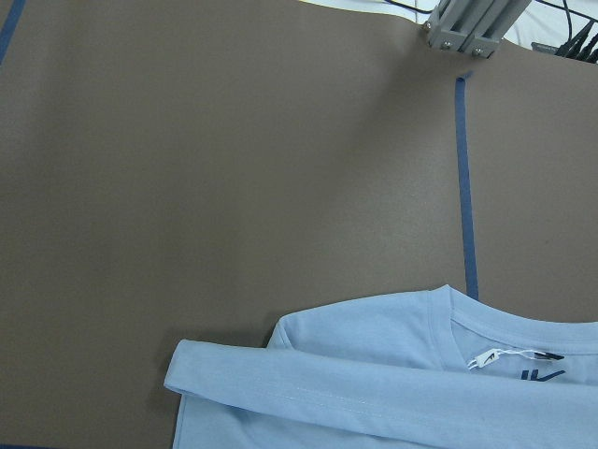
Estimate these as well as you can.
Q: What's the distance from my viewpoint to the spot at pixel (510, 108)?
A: 0.421 m or so.
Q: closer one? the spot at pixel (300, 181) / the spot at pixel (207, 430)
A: The spot at pixel (207, 430), I think.
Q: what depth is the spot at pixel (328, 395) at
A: 0.297 m from the camera.
